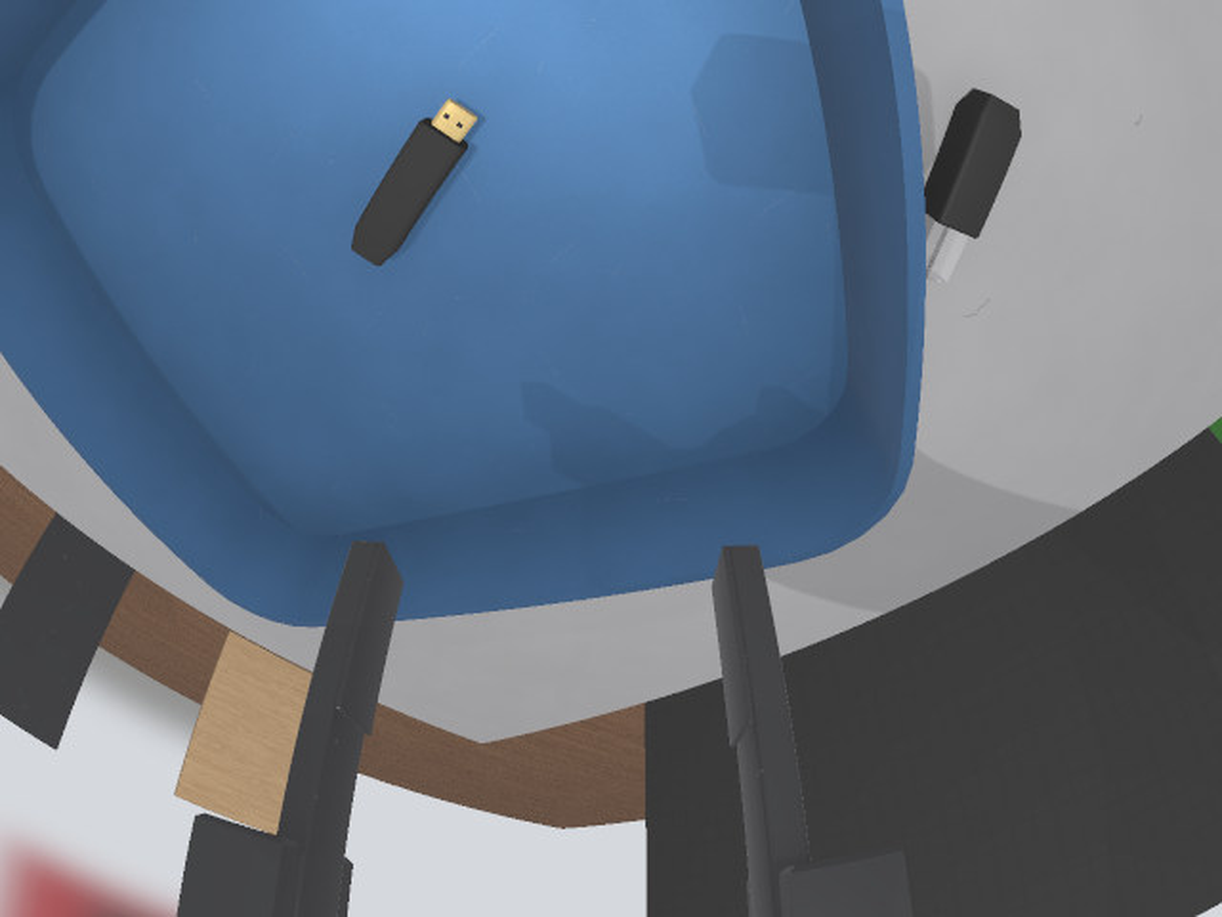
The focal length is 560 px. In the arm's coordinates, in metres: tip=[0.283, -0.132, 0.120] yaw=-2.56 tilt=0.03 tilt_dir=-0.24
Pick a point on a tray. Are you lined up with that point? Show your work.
Tray: at (531, 323)
Where the gripper would land: (574, 354)
Gap right in the image ≈ -0.011 m
Gap up in the image ≈ 0.010 m
Image right, in the arm's axes = (cos(yaw), sin(yaw)) = (cos(-2.56), sin(-2.56)) = (-0.836, -0.549)
Image up, in the arm's axes = (-sin(yaw), cos(yaw)) = (0.549, -0.836)
Move = gap right × image right + gap up × image up = -0.011 × (-0.836, -0.549) + 0.010 × (0.549, -0.836) = (0.015, -0.002) m
Target = tip + move = (0.283, -0.132) + (0.015, -0.002) = (0.298, -0.134) m
Length of the move = √(0.015² + (-0.002)²) = 0.015 m
Lined up (within 0.02 m)? 0.015 < 0.02, so yes
